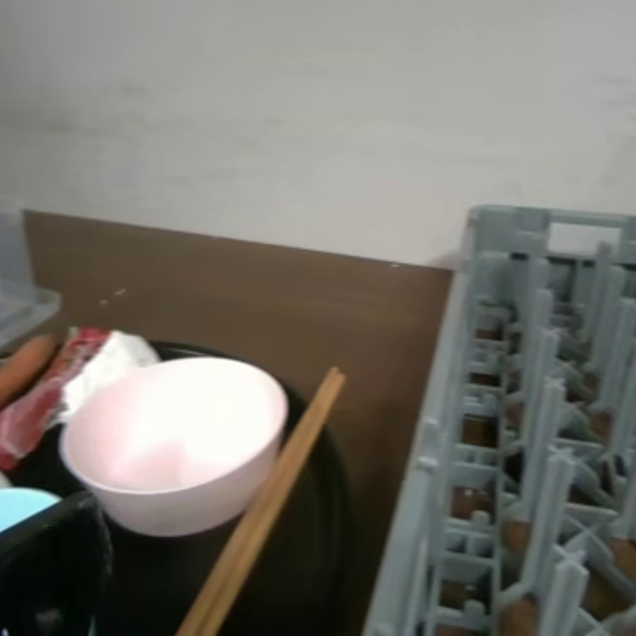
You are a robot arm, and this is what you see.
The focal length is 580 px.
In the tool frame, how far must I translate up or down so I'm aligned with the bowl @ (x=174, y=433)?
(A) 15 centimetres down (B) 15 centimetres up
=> (A)
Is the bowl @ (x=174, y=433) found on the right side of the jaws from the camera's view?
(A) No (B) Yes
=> (A)
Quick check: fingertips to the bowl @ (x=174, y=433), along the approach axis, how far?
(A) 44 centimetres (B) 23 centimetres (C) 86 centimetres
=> (B)
